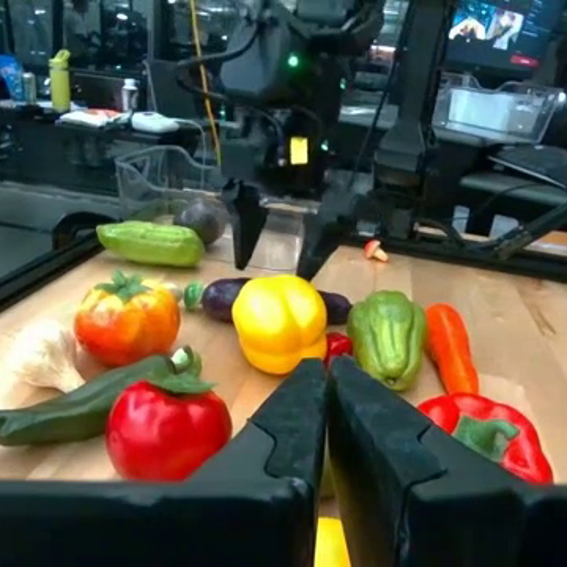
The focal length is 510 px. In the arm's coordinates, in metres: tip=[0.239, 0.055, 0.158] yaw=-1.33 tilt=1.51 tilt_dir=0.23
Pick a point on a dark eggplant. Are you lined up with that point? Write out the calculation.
Dark eggplant: at (211, 298)
Spot straight below the gripper: below the image
Gap right in the image ≈ -0.064 m
Gap up in the image ≈ 0.353 m
Image right, in the arm's axes = (cos(yaw), sin(yaw)) = (cos(-1.33), sin(-1.33)) = (0.238, -0.971)
Image up, in the arm's axes = (-sin(yaw), cos(yaw)) = (0.971, 0.238)
Move = gap right × image right + gap up × image up = -0.064 × (0.238, -0.971) + 0.353 × (0.971, 0.238) = (0.328, 0.146) m
New position = tip + move = (0.239, 0.055) + (0.328, 0.146) = (0.567, 0.201) m
Length of the move = √(0.328² + 0.146²) = 0.359 m
Lined up (within 0.02 m)? 0.359 ≥ 0.02, so no
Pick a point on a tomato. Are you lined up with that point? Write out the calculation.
Tomato: at (128, 309)
Spot straight below the gripper: below the image
Gap right in the image ≈ -0.117 m
Gap up in the image ≈ 0.258 m
Image right, in the arm's axes = (cos(yaw), sin(yaw)) = (cos(-1.33), sin(-1.33)) = (0.238, -0.971)
Image up, in the arm's axes = (-sin(yaw), cos(yaw)) = (0.971, 0.238)
Move = gap right × image right + gap up × image up = -0.117 × (0.238, -0.971) + 0.258 × (0.971, 0.238) = (0.223, 0.175) m
New position = tip + move = (0.239, 0.055) + (0.223, 0.175) = (0.462, 0.230) m
Length of the move = √(0.223² + 0.175²) = 0.283 m
Lined up (within 0.02 m)? 0.283 ≥ 0.02, so no
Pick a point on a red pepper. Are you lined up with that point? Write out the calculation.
Red pepper: at (485, 424)
Spot straight below the gripper: below the image
Gap right in the image ≈ 0.108 m
Gap up in the image ≈ 0.125 m
Image right, in the arm's axes = (cos(yaw), sin(yaw)) = (cos(-1.33), sin(-1.33)) = (0.238, -0.971)
Image up, in the arm's axes = (-sin(yaw), cos(yaw)) = (0.971, 0.238)
Move = gap right × image right + gap up × image up = 0.108 × (0.238, -0.971) + 0.125 × (0.971, 0.238) = (0.147, -0.075) m
New position = tip + move = (0.239, 0.055) + (0.147, -0.075) = (0.386, -0.020) m
Length of the move = √(0.147² + (-0.075)²) = 0.165 m
Lined up (within 0.02 m)? 0.165 ≥ 0.02, so no
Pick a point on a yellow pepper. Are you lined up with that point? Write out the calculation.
Yellow pepper: at (279, 309)
Spot straight below the gripper: below the image
Gap right in the image ≈ -0.001 m
Gap up in the image ≈ 0.273 m
Image right, in the arm's axes = (cos(yaw), sin(yaw)) = (cos(-1.33), sin(-1.33)) = (0.238, -0.971)
Image up, in the arm's axes = (-sin(yaw), cos(yaw)) = (0.971, 0.238)
Move = gap right × image right + gap up × image up = -0.001 × (0.238, -0.971) + 0.273 × (0.971, 0.238) = (0.265, 0.066) m
New position = tip + move = (0.239, 0.055) + (0.265, 0.066) = (0.504, 0.121) m
Length of the move = √(0.265² + 0.066²) = 0.273 m
Lined up (within 0.02 m)? 0.273 ≥ 0.02, so no
